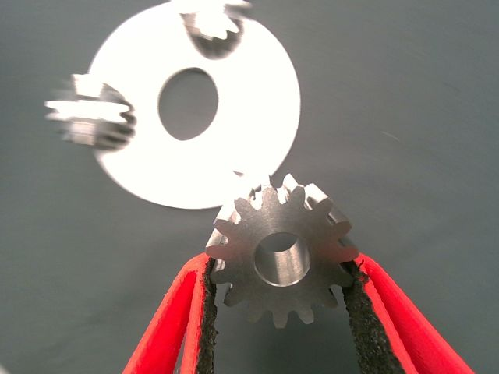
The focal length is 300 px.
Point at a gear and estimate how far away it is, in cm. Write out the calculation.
Location: (290, 278)
Edge pixels: (229, 286), (346, 218)
Apparent span = sqrt((346 - 229)^2 + (286 - 218)^2) = 135 px
True span ≈ 3.7 cm
Distance = focal length * true span / apparent span = 300 * 3.7 / 135 = 8.2 cm
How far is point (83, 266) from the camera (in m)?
0.203
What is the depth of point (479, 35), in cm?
18.4
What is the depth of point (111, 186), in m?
0.202
